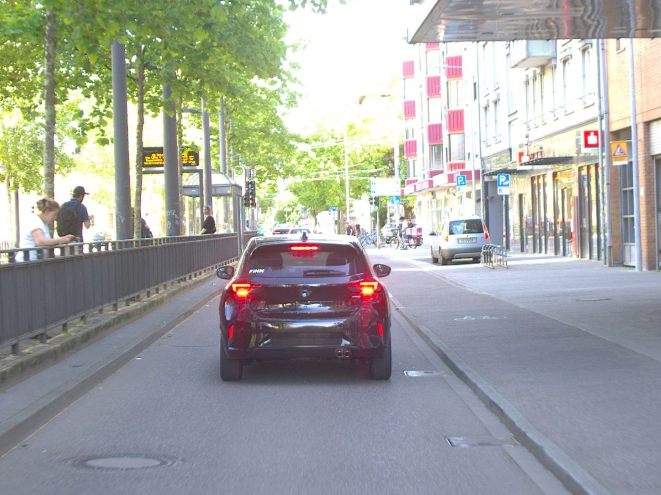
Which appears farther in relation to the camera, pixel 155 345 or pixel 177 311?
pixel 177 311

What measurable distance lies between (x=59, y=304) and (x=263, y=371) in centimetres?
244

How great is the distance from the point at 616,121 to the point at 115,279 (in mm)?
28600

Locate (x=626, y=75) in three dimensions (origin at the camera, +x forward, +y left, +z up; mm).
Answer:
(44892, -8486, 4894)

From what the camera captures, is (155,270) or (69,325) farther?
(155,270)

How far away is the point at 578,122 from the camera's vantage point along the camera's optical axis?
173 feet

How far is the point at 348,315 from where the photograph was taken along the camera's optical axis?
47.5 feet

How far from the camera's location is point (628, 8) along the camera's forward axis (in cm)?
2220

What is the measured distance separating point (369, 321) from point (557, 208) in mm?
44928

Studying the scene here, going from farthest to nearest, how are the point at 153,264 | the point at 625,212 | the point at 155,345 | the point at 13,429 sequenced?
the point at 625,212
the point at 153,264
the point at 155,345
the point at 13,429

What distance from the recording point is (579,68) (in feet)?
172

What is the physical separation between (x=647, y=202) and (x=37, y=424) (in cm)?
3470

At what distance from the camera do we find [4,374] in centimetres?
1310

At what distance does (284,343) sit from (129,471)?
14.1 ft

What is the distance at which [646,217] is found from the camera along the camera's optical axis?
1746 inches

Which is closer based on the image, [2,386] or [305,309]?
[2,386]

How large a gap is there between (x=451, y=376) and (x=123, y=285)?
5.98 meters

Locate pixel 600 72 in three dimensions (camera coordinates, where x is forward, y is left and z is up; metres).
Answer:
(49.14, -8.47, 5.46)

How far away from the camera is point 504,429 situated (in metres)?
12.2

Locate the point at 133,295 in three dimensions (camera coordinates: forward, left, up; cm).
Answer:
(2197, 276, -67)

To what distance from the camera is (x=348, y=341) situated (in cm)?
1446

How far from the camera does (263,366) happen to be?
14.5m

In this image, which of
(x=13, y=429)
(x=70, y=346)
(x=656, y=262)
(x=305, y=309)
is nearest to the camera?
(x=13, y=429)
